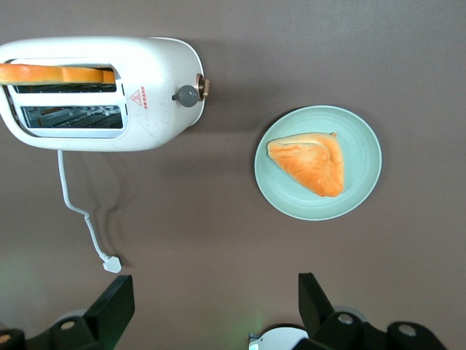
### How big is the sideways gap from the hand to the toaster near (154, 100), and which way? Use cm.
7.9 centimeters left.

### From this vantage point, how far off is the toaster? Use cm.
About 30.5 centimeters.

